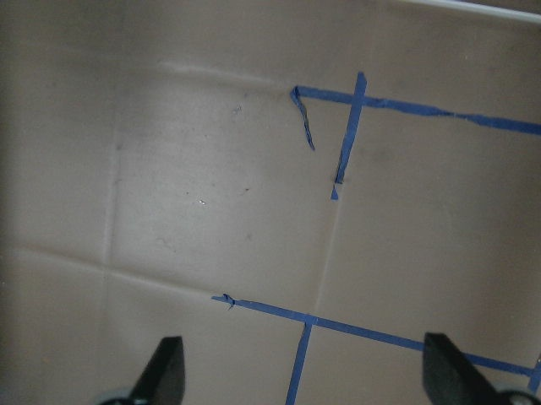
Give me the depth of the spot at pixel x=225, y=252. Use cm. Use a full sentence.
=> The estimated depth of the spot at pixel x=225, y=252 from the camera is 44.0 centimetres.
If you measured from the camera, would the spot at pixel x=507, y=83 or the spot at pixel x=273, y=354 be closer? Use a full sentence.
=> In the comparison between the spot at pixel x=507, y=83 and the spot at pixel x=273, y=354, the closer to the camera is the spot at pixel x=507, y=83.
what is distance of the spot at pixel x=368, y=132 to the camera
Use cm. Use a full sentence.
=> Along the camera's viewing axis, the spot at pixel x=368, y=132 is 38.8 centimetres out.
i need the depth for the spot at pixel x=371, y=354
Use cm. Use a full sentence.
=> The camera is separated from the spot at pixel x=371, y=354 by 43.2 centimetres.
